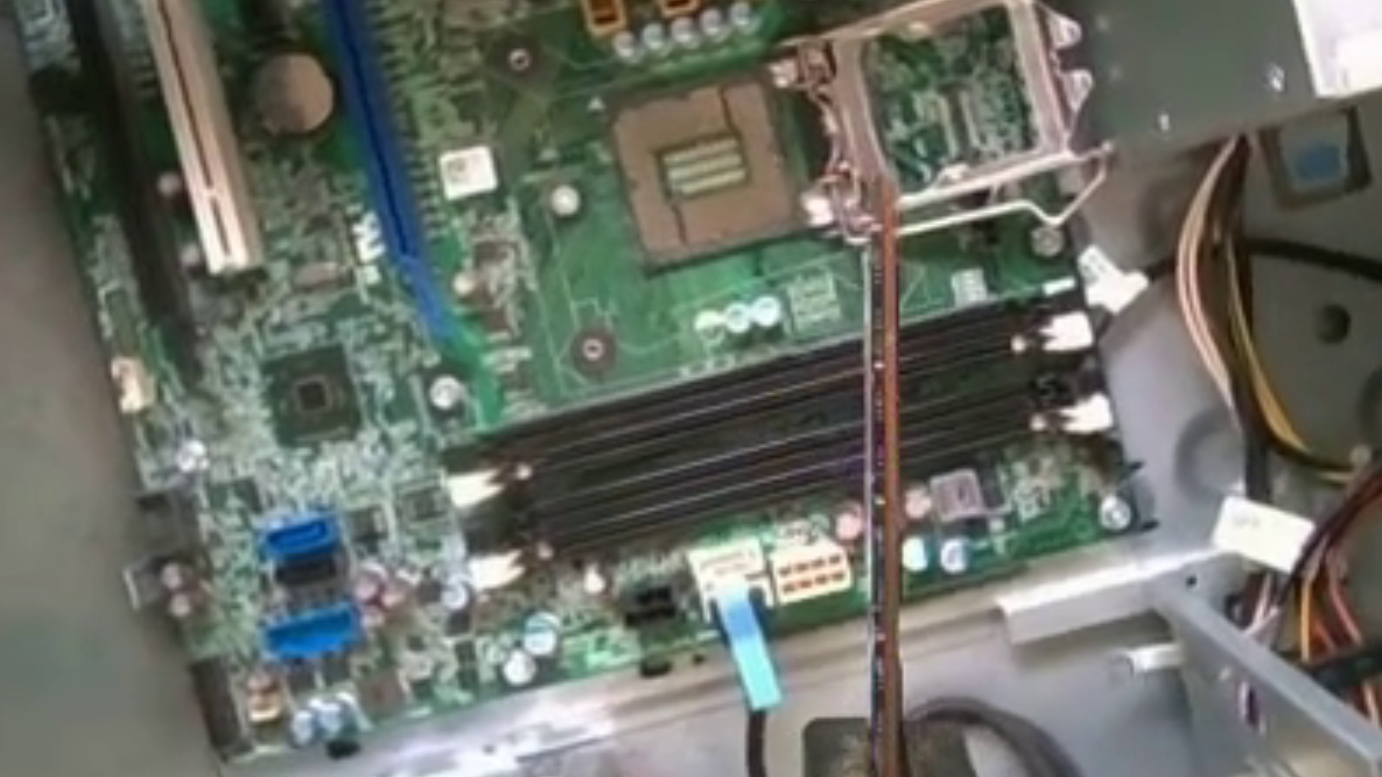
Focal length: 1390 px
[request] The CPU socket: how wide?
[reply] 39 millimeters
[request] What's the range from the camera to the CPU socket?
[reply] 348 millimeters
